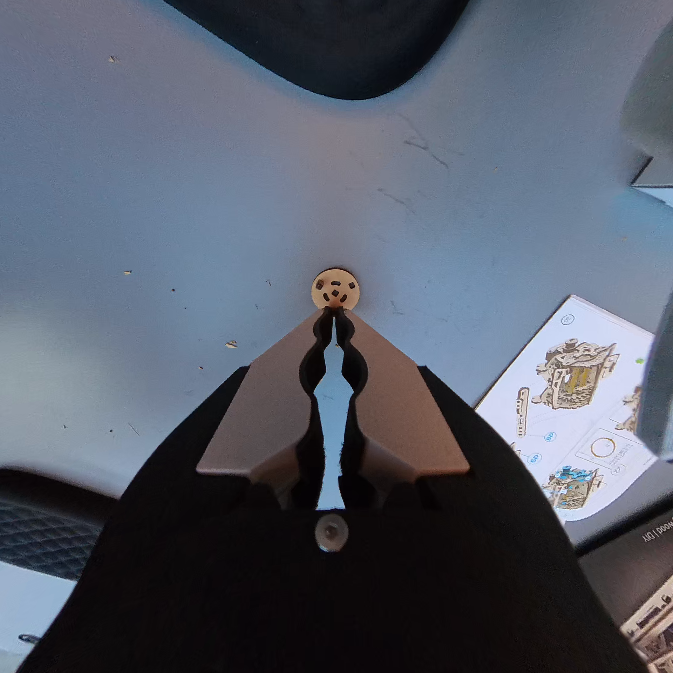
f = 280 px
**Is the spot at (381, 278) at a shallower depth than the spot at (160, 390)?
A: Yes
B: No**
A

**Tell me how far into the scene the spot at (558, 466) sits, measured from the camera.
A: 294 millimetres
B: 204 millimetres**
B

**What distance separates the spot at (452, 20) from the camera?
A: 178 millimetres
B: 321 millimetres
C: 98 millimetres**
C

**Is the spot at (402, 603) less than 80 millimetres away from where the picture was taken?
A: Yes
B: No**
A

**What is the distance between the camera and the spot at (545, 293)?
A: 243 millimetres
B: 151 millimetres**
B

